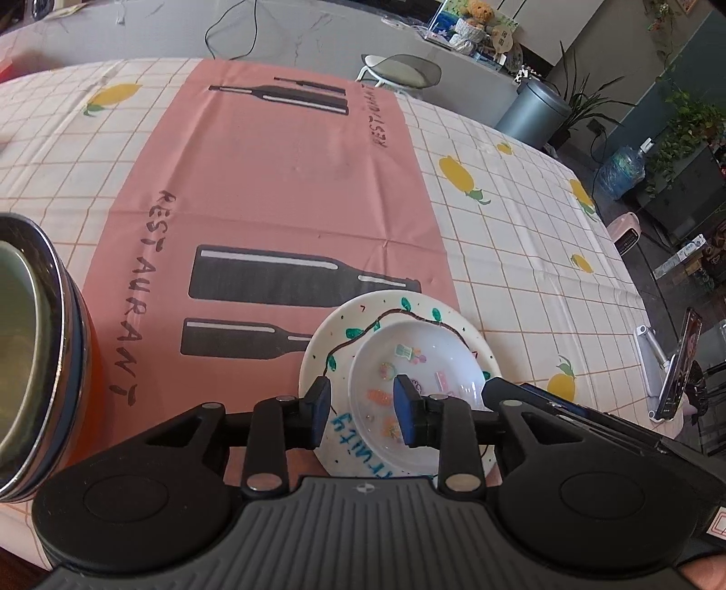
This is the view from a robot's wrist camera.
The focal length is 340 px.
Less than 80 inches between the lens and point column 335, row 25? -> Yes.
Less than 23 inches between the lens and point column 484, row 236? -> Yes.
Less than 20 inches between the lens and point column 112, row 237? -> Yes.
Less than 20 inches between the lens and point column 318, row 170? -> Yes.
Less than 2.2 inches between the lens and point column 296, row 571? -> Yes.
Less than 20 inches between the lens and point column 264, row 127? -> Yes.
